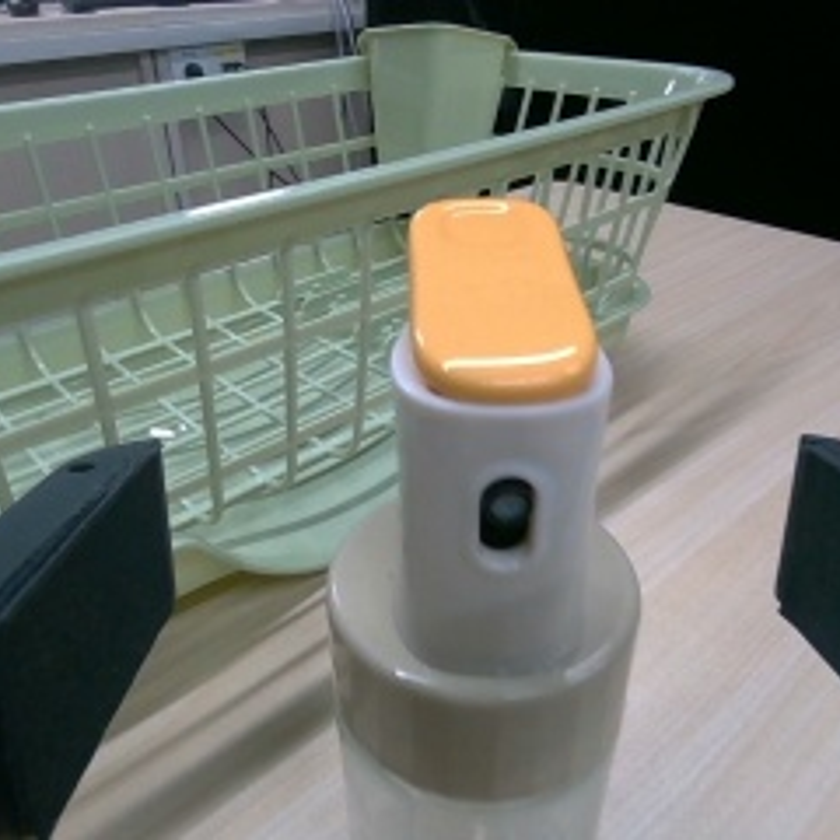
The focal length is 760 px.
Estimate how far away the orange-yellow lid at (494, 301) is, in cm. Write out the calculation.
Actual span: about 2.5 cm
Edge pixels: (414, 301), (582, 301)
Apparent span = 582 - 414 = 168 px
Distance from the camera = focal length * actual span / apparent span = 760 * 2.5 / 168 = 11.3 cm
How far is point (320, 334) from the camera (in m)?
0.245
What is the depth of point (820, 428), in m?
0.377
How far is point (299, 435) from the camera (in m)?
0.264
